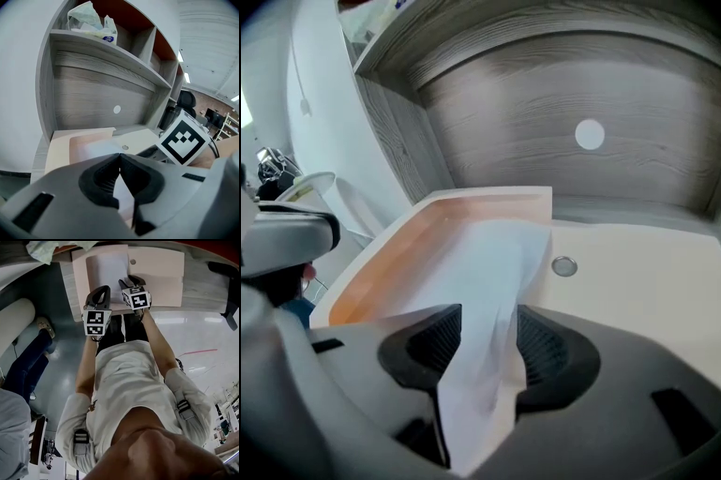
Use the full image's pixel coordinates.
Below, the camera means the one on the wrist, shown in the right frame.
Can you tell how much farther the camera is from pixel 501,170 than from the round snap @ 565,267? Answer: 131 mm
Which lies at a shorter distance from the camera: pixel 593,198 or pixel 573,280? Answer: pixel 573,280
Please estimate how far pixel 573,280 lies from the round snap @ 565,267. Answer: 17 mm
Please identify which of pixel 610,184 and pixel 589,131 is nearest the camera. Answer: pixel 589,131
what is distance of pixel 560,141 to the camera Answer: 188 mm
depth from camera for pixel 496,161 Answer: 267 mm
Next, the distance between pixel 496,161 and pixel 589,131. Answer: 179 mm
